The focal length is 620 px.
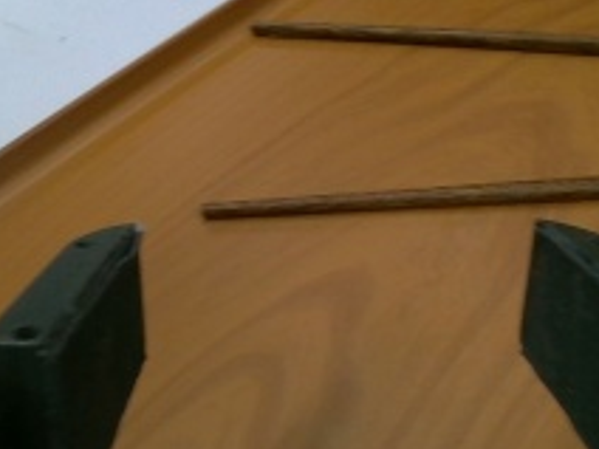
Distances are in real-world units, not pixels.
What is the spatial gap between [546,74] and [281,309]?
0.439ft

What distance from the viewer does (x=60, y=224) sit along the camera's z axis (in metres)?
0.20

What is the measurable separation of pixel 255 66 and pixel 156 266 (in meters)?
0.10

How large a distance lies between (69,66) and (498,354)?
208 millimetres

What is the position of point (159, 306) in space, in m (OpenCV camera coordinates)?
(-0.041, 0.024, 0.179)

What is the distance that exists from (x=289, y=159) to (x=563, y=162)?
0.292 feet

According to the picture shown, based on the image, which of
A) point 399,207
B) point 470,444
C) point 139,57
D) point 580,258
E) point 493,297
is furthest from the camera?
point 139,57

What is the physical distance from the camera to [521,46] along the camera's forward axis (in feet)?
0.78

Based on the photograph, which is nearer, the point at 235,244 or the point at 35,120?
the point at 235,244

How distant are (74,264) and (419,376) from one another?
102mm

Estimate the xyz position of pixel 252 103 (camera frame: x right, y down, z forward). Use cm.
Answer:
(-1.8, -4.6, 23.1)

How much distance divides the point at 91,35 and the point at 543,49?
0.19 m

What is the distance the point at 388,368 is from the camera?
6.36 inches

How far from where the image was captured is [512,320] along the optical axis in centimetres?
16.8

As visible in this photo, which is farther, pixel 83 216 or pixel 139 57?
pixel 139 57

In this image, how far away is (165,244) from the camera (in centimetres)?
19.3

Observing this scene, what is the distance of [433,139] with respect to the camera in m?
0.21

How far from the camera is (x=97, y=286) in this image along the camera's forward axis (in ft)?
0.27

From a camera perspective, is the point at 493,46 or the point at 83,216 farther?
the point at 493,46

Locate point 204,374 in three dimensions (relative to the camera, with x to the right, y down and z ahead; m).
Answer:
(-0.026, 0.041, 0.165)

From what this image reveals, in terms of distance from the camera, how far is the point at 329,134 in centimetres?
21.7

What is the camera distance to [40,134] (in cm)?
21.7

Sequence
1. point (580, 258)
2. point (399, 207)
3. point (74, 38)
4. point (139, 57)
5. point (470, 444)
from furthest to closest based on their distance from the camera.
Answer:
point (74, 38), point (139, 57), point (399, 207), point (470, 444), point (580, 258)
